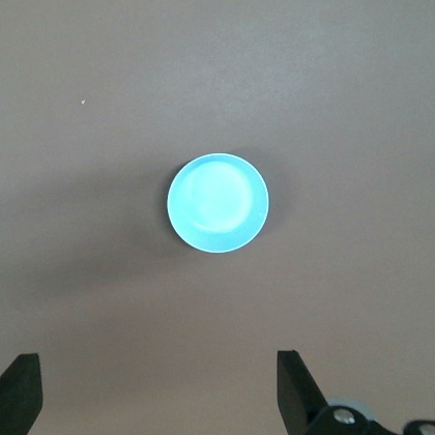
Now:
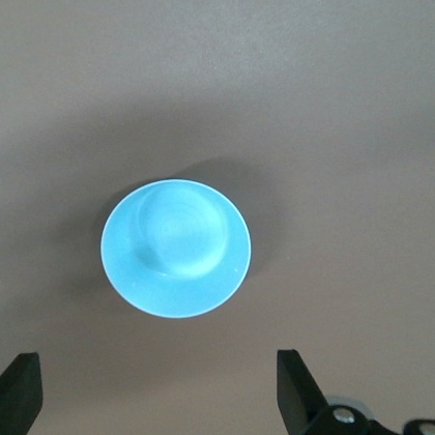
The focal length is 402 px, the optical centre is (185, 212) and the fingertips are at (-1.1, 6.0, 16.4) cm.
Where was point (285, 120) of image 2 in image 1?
[296, 124]
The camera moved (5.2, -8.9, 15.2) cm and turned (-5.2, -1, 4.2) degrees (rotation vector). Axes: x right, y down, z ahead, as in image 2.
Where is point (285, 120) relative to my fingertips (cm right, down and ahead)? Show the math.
Match in image 1: (296, 124)
Lens distortion: small
With the camera's turn undone = (296, 124) rotated by (5.2, 1, -4.2) degrees = (298, 76)
Parallax in y = 76 − 120 = -44 px
Pixels from centre = 76 − 212 = -136 px
Depth = (focal length × move down − pixels from centre × move ahead) ÷ parallax = (402 × (-8.9) − (-136) × 15.2) ÷ (-44) = (-3577.8 − (-2067.2)) ÷ (-44) = -1510.6 ÷ (-44) = 34.3 cm
Right of the camera = (x − centre x) × depth ÷ focal length = (285 − 185) × 34.3 ÷ 402 = 8.5 cm
Down from the camera = (y − centre y) × depth ÷ focal length = (120 − 212) × 34.3 ÷ 402 = -7.8 cm
From the fingertips = (right, down, depth) − fingertips = (8.5, -7.8, 34.3) − (-1.1, 6.0, 16.4) = (9.6, -13.8, 17.9) cm
Between the fingers? no
